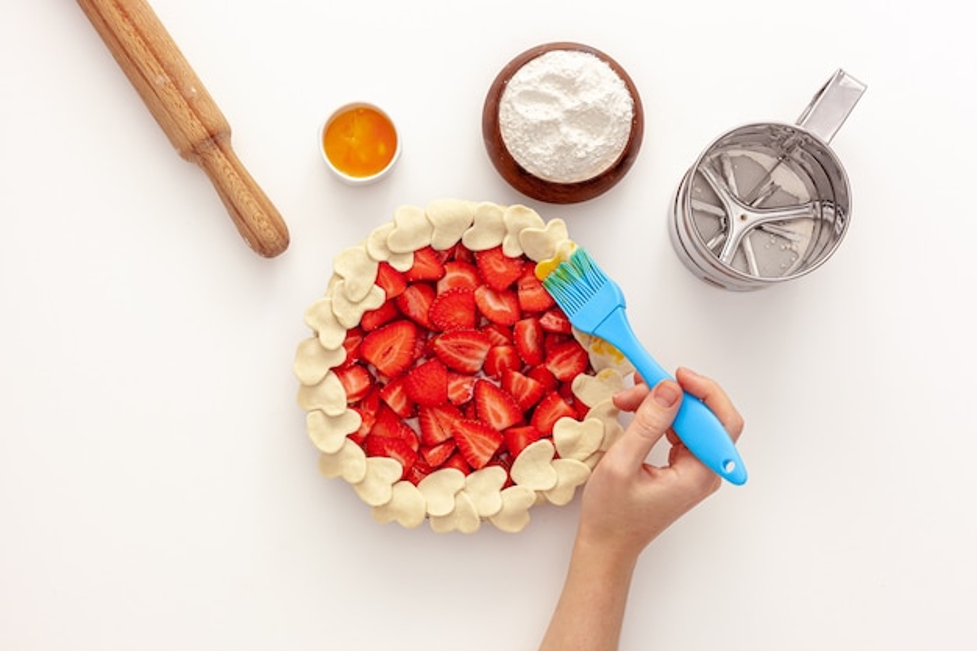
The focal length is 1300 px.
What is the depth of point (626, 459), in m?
0.743
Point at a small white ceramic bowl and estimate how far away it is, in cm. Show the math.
Pixel: (359, 142)
Edges: (341, 106), (378, 180)
Span in the image = sqrt((378 - 341)**2 + (180 - 106)**2) = 83 px
True span ~ 5.1 cm
Depth = focal length * true span / span in the image = 1300 * 5.1 / 83 = 79.9 cm
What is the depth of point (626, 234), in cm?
83.2
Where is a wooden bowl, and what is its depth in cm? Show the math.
Pixel: (547, 184)
Edges: (484, 105), (629, 167)
Span in the image = sqrt((629 - 484)**2 + (167 - 105)**2) = 158 px
True span ~ 9.7 cm
Depth = focal length * true span / span in the image = 1300 * 9.7 / 158 = 79.8 cm
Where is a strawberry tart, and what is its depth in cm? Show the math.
Pixel: (456, 372)
Edges: (403, 206), (506, 531)
Span in the image = sqrt((506 - 403)**2 + (531 - 206)**2) = 341 px
True span ~ 21.1 cm
Depth = focal length * true span / span in the image = 1300 * 21.1 / 341 = 80.4 cm
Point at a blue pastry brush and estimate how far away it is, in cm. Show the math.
Pixel: (615, 330)
Edges: (559, 264), (743, 483)
Span in the image = sqrt((743 - 559)**2 + (483 - 264)**2) = 286 px
True span ~ 17.0 cm
Depth = focal length * true span / span in the image = 1300 * 17.0 / 286 = 77.3 cm
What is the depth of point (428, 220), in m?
0.796
